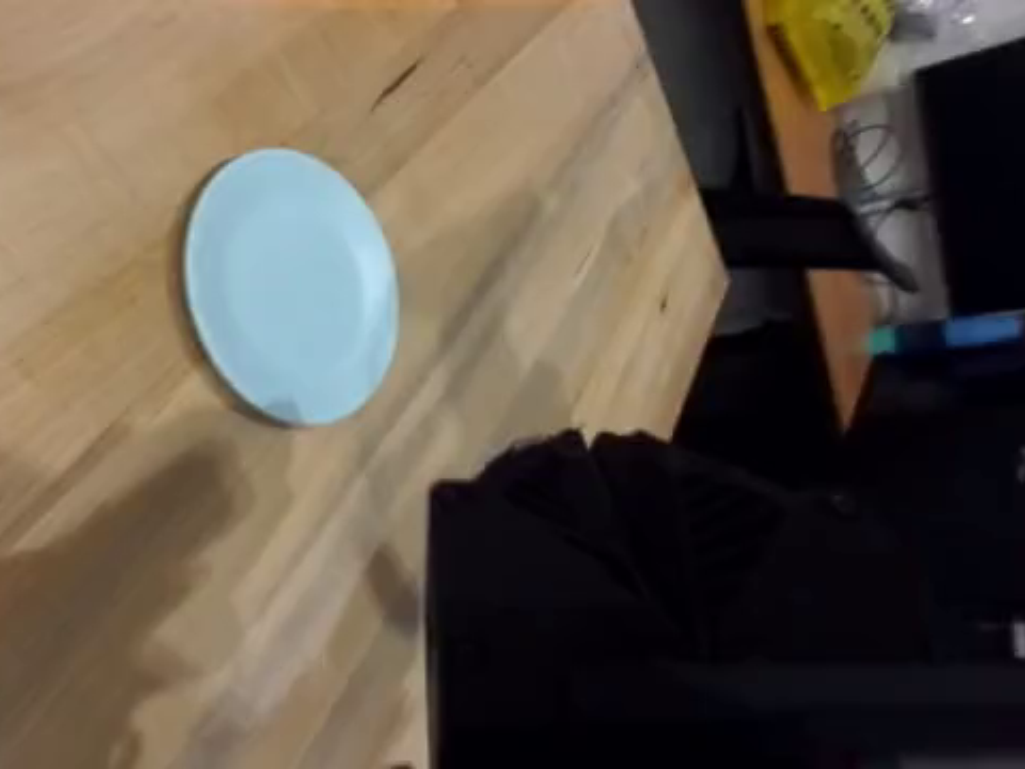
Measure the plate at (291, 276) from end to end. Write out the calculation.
Real span ≈ 11.4 cm
Endpoints: (291, 150), (291, 424)
Span in the image = 424 - 150 = 274 px
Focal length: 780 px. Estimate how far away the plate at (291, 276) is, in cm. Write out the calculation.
Distance from the camera = focal length * real span / span in the image = 780 * 11.4 / 274 = 32.5 cm
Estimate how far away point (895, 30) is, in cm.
189.2
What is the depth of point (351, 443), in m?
0.345
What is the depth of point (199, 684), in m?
0.276
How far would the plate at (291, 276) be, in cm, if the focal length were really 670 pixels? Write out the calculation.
Distance from the camera = focal length * real span / span in the image = 670 * 11.4 / 274 = 27.9 cm
